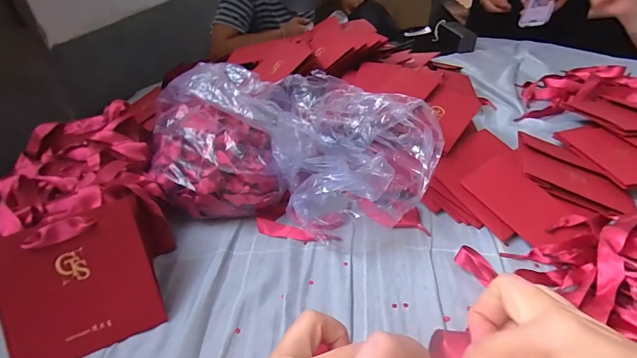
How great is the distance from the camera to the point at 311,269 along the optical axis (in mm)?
419

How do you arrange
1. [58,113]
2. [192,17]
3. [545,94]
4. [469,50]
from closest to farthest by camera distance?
[545,94], [58,113], [469,50], [192,17]

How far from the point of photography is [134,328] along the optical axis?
0.370 m

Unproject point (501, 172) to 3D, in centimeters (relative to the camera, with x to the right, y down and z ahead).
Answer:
(23.5, -0.8, 45.9)

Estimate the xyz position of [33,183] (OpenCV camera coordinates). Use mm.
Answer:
(-330, 5, 414)

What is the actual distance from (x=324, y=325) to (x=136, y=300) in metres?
0.277

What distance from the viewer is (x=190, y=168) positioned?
0.469 meters

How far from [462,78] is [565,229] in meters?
0.451

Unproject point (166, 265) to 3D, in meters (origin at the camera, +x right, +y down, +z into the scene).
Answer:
(-0.191, 0.109, 0.449)

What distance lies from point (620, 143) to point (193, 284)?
605 mm

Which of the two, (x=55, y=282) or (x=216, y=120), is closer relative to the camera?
(x=55, y=282)

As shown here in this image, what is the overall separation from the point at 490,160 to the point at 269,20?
1.027 m

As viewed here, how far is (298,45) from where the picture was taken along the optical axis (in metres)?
0.681

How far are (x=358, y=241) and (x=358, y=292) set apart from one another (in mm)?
75

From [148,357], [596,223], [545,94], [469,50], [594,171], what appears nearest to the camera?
[148,357]

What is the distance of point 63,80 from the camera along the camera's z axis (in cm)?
82.0

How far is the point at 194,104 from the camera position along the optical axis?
53.9 centimetres

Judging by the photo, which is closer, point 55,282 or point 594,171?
point 55,282

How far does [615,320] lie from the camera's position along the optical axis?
1.059ft

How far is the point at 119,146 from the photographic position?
0.524 metres

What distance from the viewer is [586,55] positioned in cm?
91.9

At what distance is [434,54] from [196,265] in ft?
2.287

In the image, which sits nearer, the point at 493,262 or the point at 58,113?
the point at 493,262
